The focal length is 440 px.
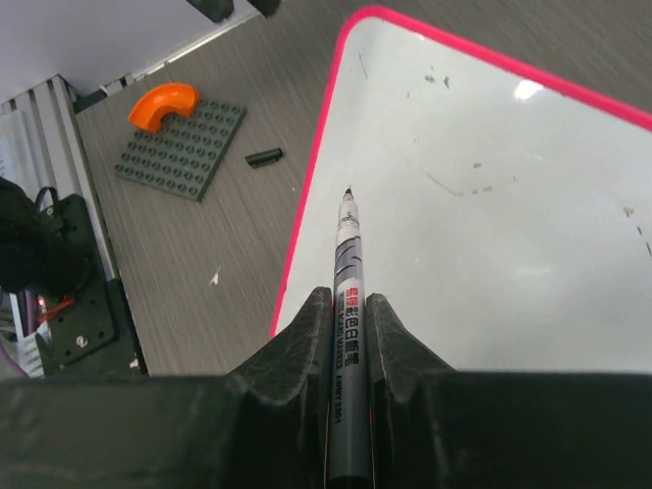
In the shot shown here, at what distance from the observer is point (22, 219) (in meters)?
0.409

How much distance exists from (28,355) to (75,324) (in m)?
0.068

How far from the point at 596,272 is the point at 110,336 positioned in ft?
1.480

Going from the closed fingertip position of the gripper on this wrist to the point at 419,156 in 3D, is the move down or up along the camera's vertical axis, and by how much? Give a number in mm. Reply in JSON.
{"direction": "up", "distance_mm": 70}

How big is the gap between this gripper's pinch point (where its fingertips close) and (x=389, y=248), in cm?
13.6

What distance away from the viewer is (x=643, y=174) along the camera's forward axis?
17.9 centimetres

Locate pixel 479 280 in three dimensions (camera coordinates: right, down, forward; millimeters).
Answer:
(88, 21, 245)

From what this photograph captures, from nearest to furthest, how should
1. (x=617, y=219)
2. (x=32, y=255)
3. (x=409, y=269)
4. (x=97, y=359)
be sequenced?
(x=617, y=219)
(x=409, y=269)
(x=32, y=255)
(x=97, y=359)

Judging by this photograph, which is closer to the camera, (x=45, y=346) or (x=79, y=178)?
(x=45, y=346)

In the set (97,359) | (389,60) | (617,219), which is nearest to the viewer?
(617,219)

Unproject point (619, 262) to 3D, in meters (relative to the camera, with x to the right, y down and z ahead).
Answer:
(0.137, 0.008, 0.194)

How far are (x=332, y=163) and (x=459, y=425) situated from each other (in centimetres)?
26.8

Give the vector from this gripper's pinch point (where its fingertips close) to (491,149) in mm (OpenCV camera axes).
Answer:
(76, -69, 70)

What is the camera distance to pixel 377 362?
8.8cm

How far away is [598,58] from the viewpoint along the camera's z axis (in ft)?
1.474

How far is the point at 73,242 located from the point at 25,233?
108 mm

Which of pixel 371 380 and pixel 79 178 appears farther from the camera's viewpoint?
pixel 79 178

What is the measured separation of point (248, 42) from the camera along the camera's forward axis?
58.4cm

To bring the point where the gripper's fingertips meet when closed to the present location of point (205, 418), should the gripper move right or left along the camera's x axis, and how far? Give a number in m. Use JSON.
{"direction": "left", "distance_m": 0.018}

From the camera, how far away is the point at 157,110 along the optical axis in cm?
54.5

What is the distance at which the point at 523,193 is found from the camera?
0.705ft

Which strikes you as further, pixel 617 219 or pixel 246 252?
pixel 246 252

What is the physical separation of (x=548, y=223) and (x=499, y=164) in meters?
0.038

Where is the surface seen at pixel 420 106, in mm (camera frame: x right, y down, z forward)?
(52, -76, 239)

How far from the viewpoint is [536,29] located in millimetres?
482

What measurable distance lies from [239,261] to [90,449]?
44.9 cm

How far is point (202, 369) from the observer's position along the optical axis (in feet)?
1.459
